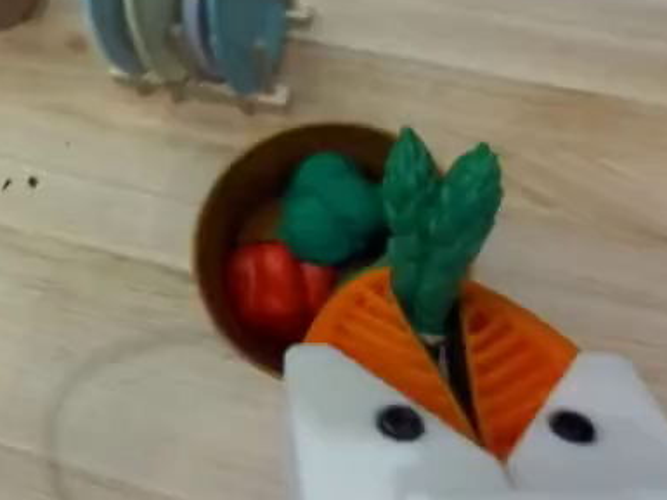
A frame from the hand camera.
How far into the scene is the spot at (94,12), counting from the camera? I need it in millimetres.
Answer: 346 mm
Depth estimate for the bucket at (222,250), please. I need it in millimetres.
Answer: 347 mm
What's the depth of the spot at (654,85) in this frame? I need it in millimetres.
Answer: 443 mm
